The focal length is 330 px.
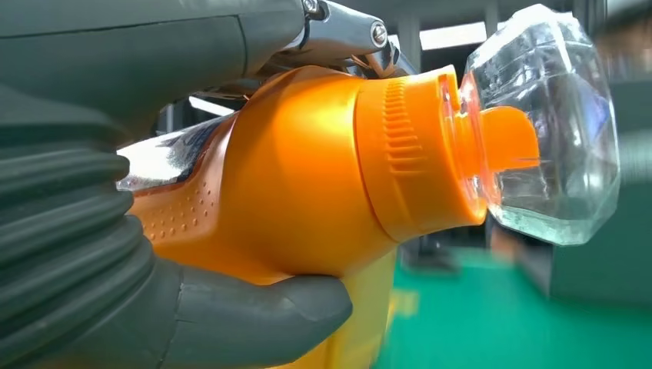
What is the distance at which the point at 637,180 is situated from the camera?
0.802 feet

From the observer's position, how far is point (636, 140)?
240 mm

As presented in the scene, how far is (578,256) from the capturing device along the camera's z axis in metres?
0.271
